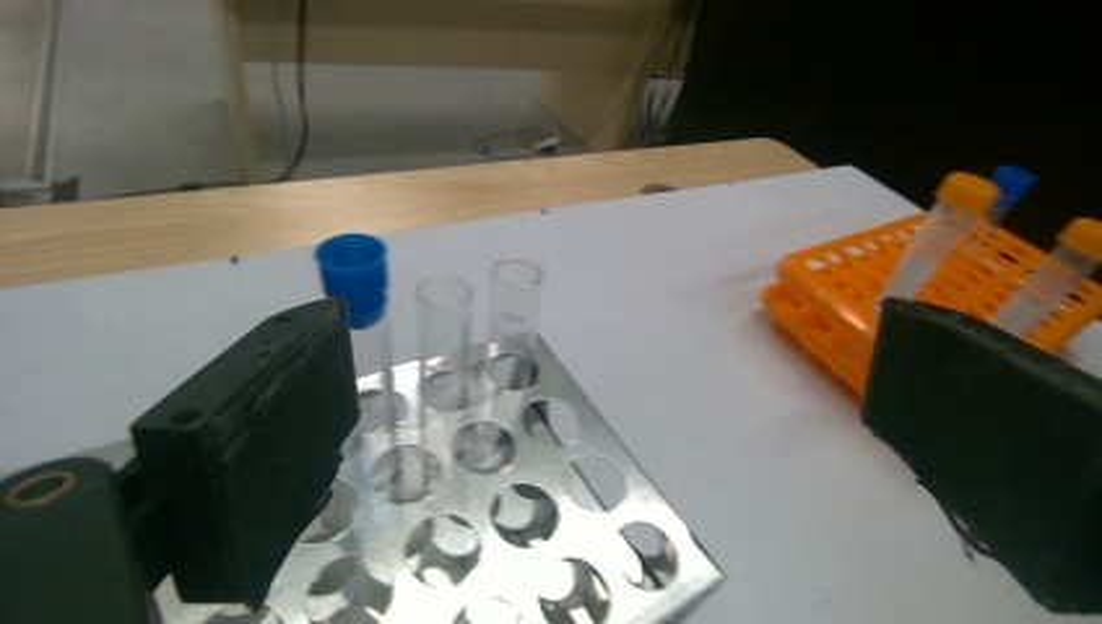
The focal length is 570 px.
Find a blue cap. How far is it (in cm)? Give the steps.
Position in the image: (349, 253)
Edges: (323, 282), (385, 282)
Apparent span = 385 − 323 = 62 px
Actual span ≈ 1.4 cm
Depth = focal length × actual span / apparent span = 570 × 1.4 / 62 = 12.9 cm
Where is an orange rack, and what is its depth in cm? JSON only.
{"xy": [820, 300], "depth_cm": 31.7}
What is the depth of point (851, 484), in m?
0.28
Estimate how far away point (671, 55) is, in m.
1.80
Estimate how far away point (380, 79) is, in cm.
216.9
